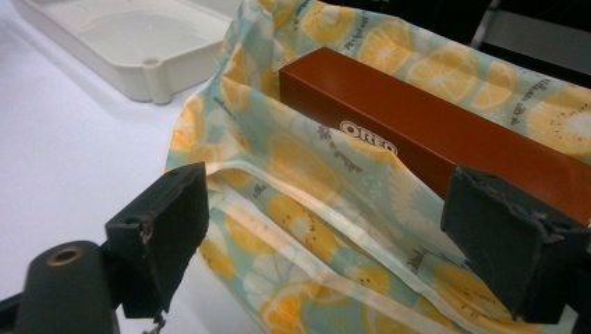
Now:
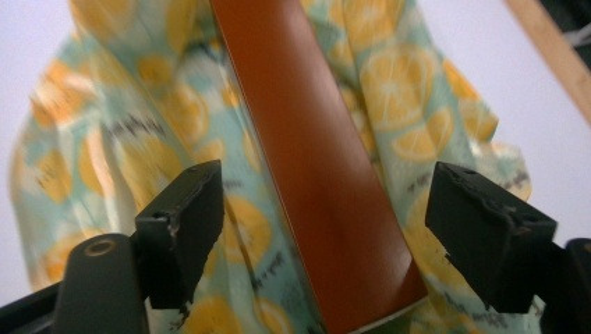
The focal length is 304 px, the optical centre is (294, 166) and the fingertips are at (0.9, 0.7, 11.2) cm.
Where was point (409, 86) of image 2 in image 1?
[452, 69]
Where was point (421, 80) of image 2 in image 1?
[461, 59]
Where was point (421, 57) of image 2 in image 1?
[450, 49]
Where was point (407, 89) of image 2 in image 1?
[453, 71]
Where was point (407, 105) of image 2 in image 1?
[462, 79]
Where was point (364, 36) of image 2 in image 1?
[391, 65]
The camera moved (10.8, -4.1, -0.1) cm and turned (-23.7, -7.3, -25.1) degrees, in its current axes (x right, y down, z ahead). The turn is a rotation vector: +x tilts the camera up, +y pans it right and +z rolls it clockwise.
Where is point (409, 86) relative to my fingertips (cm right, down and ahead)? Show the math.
Match in image 1: (452, 69)
Lens distortion: small
Corrected for the turn = (452, 69) rotated by (23.7, 7.3, 25.1) degrees = (613, 7)
Shift in x = 613 - 409 = 204 px
Pixels from centre = 613 - 294 = 319 px
Depth = (focal length * move right - pixels from centre * move ahead) / shift = (304 * 10.8 - 319 * (-0.1)) / 204 = (3283.2 - (-31.9)) / 204 = 3315.1 / 204 = 16.3 cm
Right of the camera = (x - centre x) * depth / focal length = (409 - 294) * 16.3 / 304 = 6.2 cm
Down from the camera = (y - centre y) * depth / focal length = (86 - 166) * 16.3 / 304 = -4.3 cm
Offset = (right, down, depth) - fingertips = (6.2, -4.3, 16.3) - (0.9, 0.7, 11.2) = (5.3, -5.0, 5.1) cm
Would the fingertips close on that exact spot? no
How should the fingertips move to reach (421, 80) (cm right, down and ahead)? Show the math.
Match in image 1: (461, 59)
Lens distortion: small
Corrected for the turn = (461, 59) rotated by (23.7, 7.3, 25.1) degrees = (635, -2)
Shift in x = 635 - 421 = 214 px
Pixels from centre = 635 - 294 = 341 px
Depth = (focal length * move right - pixels from centre * move ahead) / shift = (304 * 10.8 - 341 * (-0.1)) / 214 = (3283.2 - (-34.1)) / 214 = 3317.3 / 214 = 15.5 cm
Right of the camera = (x - centre x) * depth / focal length = (421 - 294) * 15.5 / 304 = 6.5 cm
Down from the camera = (y - centre y) * depth / focal length = (80 - 166) * 15.5 / 304 = -4.4 cm
Offset = (right, down, depth) - fingertips = (6.5, -4.4, 15.5) - (0.9, 0.7, 11.2) = (5.6, -5.1, 4.3) cm
Would the fingertips close on that exact spot? no
